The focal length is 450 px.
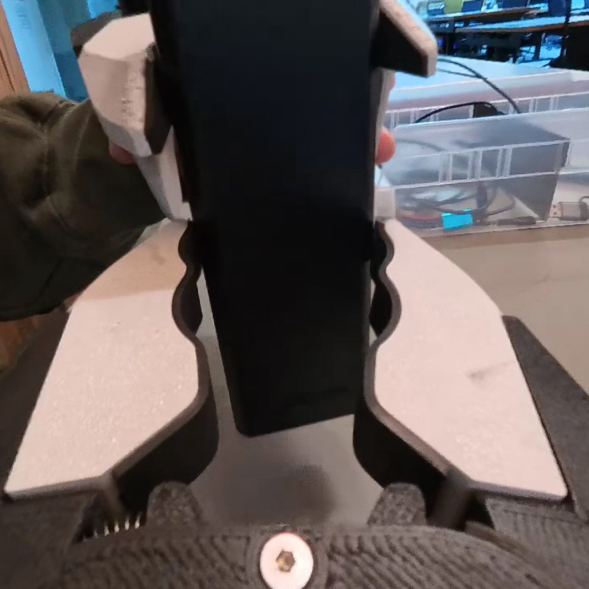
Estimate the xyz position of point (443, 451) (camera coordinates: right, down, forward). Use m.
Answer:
(0.022, 0.022, 0.069)

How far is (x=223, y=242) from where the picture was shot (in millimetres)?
113

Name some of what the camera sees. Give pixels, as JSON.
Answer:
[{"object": "clear bin", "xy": [561, 157]}]

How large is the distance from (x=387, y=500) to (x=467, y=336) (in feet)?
0.124

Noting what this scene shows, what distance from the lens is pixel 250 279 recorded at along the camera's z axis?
0.120m

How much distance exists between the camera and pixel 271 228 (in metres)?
0.113

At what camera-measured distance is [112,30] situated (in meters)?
0.126

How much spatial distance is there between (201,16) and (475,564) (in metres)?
0.099

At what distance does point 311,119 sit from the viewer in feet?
0.328

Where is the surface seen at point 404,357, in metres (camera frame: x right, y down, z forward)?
(0.020, 0.010, 0.083)

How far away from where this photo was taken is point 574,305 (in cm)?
29.3

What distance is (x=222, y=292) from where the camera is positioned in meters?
0.121

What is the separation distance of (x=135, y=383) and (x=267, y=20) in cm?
7.5

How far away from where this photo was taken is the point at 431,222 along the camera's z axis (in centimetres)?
38.9

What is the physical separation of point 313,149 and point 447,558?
0.083m
